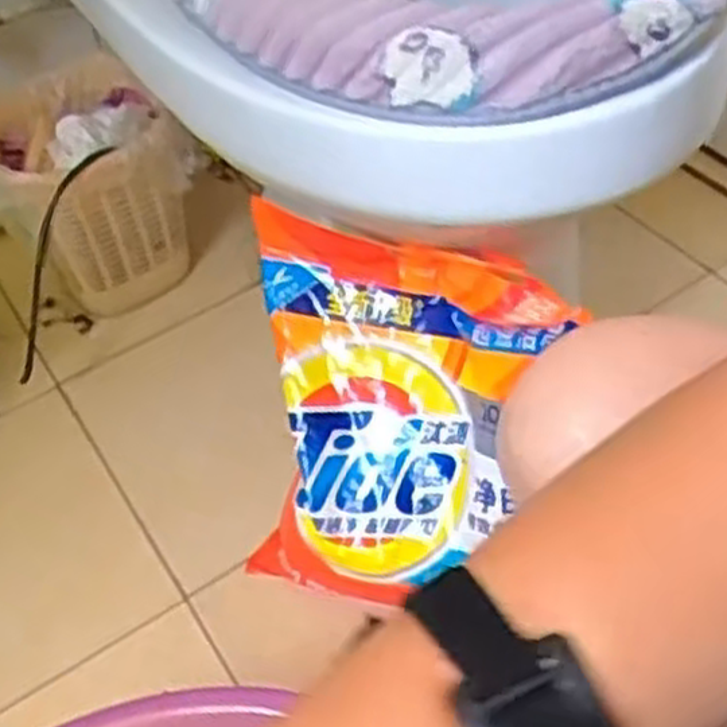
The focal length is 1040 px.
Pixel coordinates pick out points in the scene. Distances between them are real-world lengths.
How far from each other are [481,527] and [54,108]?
0.679m

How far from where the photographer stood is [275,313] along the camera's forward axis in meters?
0.808

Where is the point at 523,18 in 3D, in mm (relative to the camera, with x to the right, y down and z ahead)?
(93, -202, 591)

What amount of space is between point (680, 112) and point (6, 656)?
0.670m

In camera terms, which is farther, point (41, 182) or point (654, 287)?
point (654, 287)

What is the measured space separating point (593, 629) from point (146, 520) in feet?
2.363

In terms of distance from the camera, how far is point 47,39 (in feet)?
4.078

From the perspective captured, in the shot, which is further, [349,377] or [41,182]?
[41,182]

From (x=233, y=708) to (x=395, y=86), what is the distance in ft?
1.214

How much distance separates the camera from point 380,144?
1.967 ft

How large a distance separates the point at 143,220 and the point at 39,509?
304 millimetres

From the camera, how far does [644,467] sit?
0.301 meters

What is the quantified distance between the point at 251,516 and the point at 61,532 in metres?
0.178

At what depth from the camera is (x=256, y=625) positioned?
84.3 cm

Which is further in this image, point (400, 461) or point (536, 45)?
point (400, 461)

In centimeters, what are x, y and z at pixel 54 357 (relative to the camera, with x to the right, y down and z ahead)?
(-32.4, -0.8, 111.4)

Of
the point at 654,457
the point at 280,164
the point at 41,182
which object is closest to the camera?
the point at 654,457

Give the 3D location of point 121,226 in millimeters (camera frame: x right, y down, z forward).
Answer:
(-244, -140, 1061)

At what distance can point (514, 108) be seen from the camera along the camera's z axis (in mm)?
570

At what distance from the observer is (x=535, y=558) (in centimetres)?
29.4

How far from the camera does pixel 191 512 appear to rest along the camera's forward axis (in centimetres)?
94.3

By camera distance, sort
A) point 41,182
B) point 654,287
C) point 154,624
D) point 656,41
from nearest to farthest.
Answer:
point 656,41 < point 154,624 < point 41,182 < point 654,287

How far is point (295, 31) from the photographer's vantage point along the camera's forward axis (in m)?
0.657
